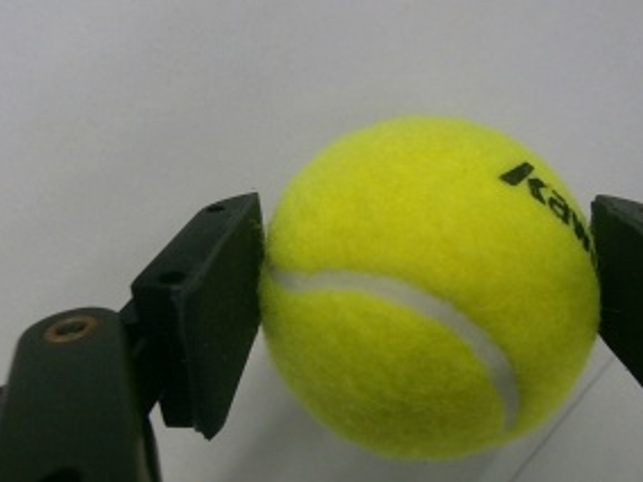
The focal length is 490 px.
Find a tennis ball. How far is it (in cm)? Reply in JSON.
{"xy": [431, 295], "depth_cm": 6.3}
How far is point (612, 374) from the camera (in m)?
0.147
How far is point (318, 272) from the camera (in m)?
0.067
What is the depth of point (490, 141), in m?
0.074
